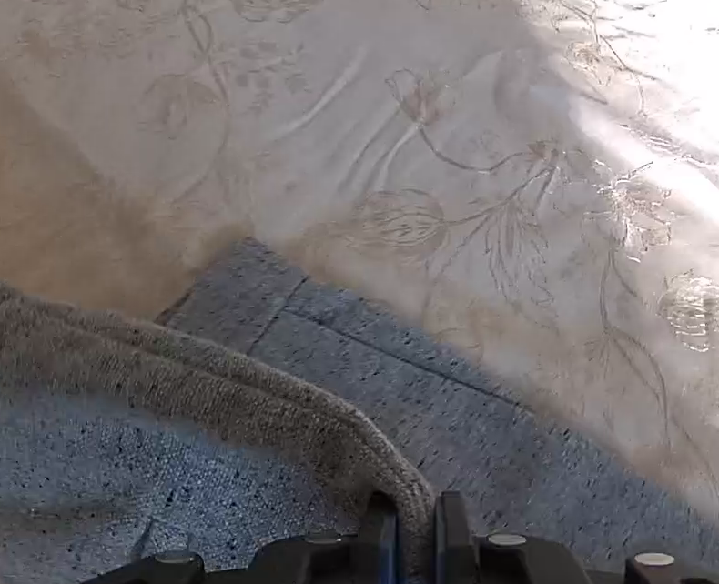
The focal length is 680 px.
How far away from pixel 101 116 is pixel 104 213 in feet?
0.231

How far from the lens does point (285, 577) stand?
8.6 cm

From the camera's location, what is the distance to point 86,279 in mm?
308

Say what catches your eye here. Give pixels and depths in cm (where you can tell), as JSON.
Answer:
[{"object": "grey speckled knit pants", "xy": [115, 428]}, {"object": "cream embroidered bedspread", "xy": [507, 118], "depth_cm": 39.1}]

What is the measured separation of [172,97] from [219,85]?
0.094ft

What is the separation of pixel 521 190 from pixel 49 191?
0.254 m

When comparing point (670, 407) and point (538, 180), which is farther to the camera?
point (538, 180)

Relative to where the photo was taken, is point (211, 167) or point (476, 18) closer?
point (211, 167)

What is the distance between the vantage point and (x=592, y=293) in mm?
334

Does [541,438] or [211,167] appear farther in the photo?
[211,167]

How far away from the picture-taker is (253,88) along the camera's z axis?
0.382 m

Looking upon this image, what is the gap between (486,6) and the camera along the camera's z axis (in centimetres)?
45.5

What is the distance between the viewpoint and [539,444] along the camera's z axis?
288 mm

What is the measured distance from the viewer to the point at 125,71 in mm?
381

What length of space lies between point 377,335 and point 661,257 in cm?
16.9

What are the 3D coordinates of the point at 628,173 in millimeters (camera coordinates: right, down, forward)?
(159, -73, 381)

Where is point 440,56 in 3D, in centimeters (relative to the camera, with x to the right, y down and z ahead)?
(4.9, -15.1, 41.6)

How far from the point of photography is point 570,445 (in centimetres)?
28.8
